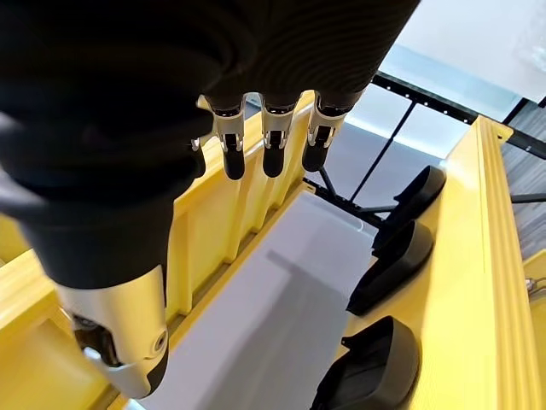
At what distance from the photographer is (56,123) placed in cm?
4.6

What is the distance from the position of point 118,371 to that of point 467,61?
1.923 m

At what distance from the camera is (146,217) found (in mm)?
56

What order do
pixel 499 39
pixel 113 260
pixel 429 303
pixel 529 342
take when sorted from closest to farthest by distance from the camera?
pixel 113 260 → pixel 529 342 → pixel 429 303 → pixel 499 39

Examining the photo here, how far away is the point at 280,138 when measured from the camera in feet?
0.551

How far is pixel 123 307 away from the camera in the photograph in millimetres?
65

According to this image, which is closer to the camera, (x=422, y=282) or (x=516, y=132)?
(x=422, y=282)

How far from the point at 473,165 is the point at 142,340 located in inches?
24.65

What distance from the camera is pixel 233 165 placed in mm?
180

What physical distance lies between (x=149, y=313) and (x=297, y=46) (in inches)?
3.09

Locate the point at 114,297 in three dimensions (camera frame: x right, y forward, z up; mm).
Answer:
(-33, 63, -18)

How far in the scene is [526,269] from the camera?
716 mm

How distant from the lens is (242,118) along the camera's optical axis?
0.150 metres

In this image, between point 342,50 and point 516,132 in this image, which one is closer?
point 342,50

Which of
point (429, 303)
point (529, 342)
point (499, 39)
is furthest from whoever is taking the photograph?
point (499, 39)

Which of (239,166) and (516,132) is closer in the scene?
(239,166)

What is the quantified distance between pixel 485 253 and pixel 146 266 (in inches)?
15.74

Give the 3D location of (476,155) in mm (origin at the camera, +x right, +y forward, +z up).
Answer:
(420, 523, 122)

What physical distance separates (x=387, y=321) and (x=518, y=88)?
5.501ft

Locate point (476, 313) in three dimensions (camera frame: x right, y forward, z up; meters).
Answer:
(0.229, 0.284, -0.100)

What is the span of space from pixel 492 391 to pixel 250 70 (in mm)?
299

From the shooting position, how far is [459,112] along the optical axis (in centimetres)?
67.8

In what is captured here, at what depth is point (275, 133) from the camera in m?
0.163
